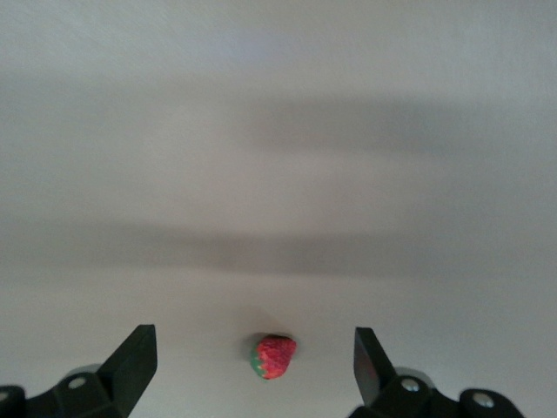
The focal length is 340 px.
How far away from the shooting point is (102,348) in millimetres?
280

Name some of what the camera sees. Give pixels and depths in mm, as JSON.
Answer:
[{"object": "berry", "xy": [274, 355], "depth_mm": 266}]

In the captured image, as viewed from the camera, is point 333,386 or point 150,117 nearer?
point 150,117

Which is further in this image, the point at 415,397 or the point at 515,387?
the point at 515,387

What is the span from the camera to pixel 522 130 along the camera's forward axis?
8.81 inches

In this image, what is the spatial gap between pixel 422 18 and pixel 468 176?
10.9 centimetres

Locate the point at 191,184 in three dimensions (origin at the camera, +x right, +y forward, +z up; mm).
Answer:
(-60, 229, 18)

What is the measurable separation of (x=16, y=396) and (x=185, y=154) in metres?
0.152

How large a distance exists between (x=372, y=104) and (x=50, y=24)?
0.634 ft

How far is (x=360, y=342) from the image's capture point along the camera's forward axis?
0.437ft

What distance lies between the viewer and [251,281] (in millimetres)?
261

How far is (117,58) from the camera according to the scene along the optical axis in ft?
0.646

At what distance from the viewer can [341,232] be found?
0.248 metres

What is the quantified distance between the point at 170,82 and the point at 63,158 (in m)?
0.088

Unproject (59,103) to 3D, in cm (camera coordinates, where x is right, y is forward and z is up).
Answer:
(-13.6, 20.5, 6.6)

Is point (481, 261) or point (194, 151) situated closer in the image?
point (194, 151)

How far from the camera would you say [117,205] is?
23.2cm

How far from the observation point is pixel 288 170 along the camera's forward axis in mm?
228
